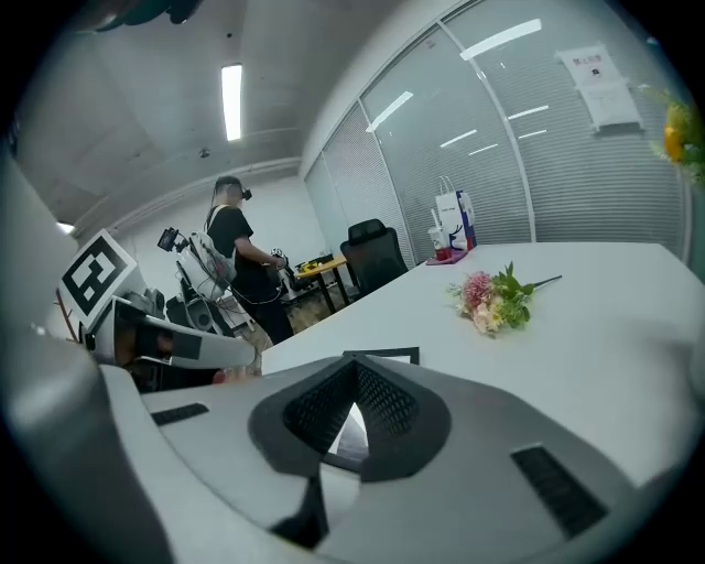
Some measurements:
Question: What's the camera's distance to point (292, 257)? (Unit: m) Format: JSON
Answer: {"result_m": 3.41}

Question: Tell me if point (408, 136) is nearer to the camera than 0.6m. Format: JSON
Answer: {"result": false}

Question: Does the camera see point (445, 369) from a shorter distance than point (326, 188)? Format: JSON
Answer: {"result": true}

